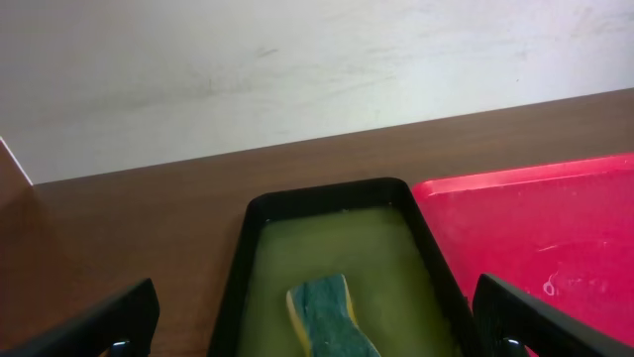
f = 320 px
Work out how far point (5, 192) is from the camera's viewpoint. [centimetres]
59.1 cm.
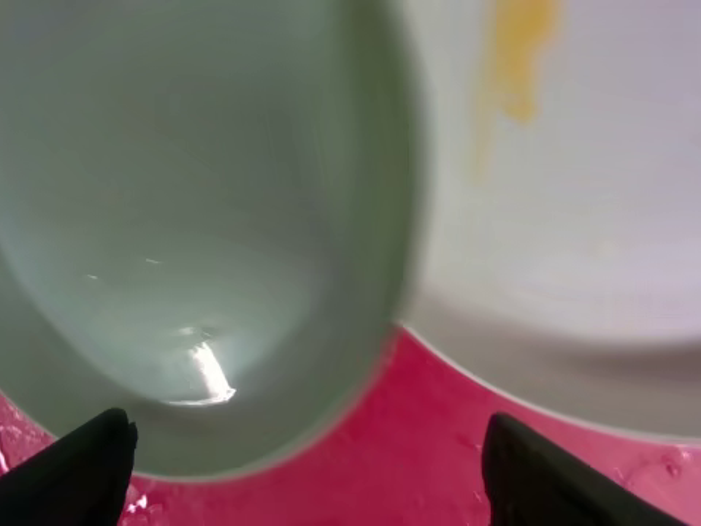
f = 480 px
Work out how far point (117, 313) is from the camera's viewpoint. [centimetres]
16.9 cm.
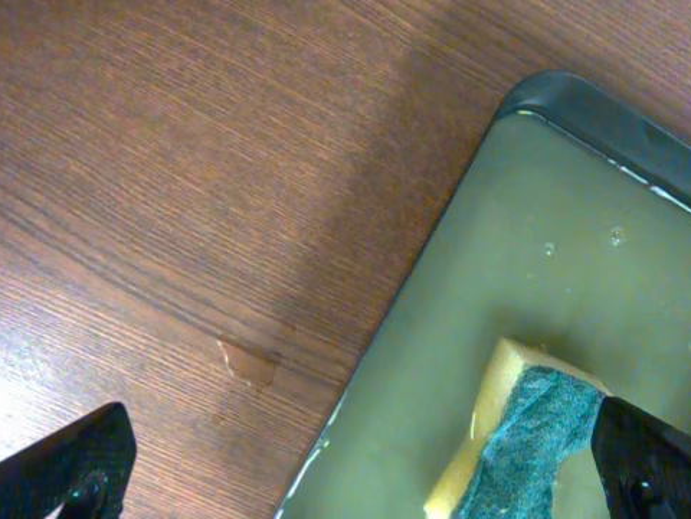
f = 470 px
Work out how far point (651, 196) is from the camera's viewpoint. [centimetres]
22.2 cm.
